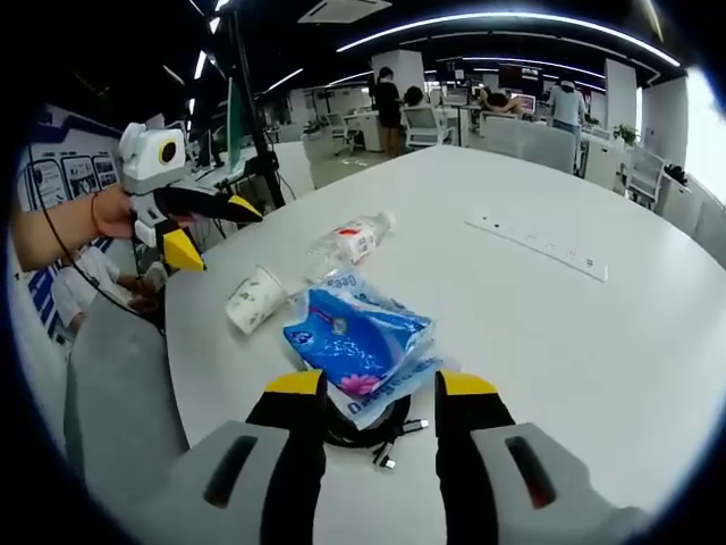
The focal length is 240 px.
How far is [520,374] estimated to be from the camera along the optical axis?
19.7 centimetres

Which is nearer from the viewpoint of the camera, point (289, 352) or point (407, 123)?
point (289, 352)

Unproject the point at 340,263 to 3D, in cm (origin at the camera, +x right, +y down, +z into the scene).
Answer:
(-4.9, -0.2, 34.8)

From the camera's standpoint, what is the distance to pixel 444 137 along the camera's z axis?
2.520m

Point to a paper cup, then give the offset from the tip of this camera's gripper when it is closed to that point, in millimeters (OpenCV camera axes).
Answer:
[251,299], offset (-167, -12, 145)

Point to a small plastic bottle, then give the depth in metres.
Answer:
(346, 241), 0.346 metres

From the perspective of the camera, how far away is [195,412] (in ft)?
0.637

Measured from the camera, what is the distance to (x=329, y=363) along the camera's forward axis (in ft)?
0.664

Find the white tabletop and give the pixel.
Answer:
(590, 341)

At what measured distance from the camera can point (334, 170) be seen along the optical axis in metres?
3.415

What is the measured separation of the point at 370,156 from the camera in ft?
12.602

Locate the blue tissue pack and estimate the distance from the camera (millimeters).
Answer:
[356, 338], 221 millimeters

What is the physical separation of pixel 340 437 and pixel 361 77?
6.155 m

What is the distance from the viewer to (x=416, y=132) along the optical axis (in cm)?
248.3

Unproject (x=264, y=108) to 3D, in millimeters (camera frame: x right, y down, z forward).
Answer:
(-2474, -3531, 4119)

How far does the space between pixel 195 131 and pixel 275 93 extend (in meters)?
1.972

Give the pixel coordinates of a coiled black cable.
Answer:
[370,432]

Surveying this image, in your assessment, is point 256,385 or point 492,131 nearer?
point 256,385

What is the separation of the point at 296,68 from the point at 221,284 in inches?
230.01

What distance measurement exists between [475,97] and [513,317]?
11.667 ft

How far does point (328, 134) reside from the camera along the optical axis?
14.613ft

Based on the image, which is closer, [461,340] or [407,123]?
[461,340]
